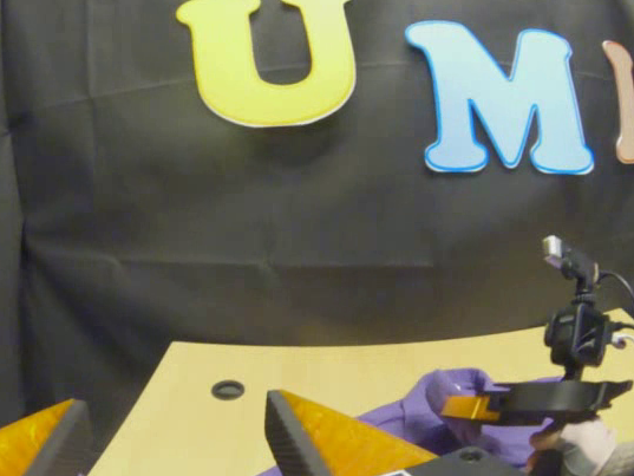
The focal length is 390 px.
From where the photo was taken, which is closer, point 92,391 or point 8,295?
point 8,295

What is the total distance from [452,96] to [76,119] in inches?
32.22

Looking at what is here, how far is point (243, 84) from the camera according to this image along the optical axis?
680mm

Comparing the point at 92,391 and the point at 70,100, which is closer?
the point at 70,100

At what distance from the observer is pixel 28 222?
2.432 feet

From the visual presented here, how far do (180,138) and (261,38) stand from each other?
0.293 metres

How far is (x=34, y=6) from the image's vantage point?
596mm

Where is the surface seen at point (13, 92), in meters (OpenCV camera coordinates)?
(-0.724, -0.438, 0.657)

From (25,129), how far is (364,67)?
807 mm

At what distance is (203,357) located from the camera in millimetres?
732

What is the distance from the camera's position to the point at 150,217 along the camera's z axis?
74.1 centimetres

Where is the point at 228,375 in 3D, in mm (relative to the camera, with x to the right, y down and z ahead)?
(-154, 302, 678)

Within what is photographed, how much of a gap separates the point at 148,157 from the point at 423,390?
0.748 metres

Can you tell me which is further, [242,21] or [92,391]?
[92,391]

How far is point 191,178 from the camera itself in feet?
2.366

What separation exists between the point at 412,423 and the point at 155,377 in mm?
490

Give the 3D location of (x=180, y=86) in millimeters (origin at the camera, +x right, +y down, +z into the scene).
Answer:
(-255, -352, 674)

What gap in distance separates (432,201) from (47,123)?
2.889 ft

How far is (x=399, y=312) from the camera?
2.592 ft

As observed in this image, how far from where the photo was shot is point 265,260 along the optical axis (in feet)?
2.499

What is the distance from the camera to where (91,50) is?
64.2 centimetres
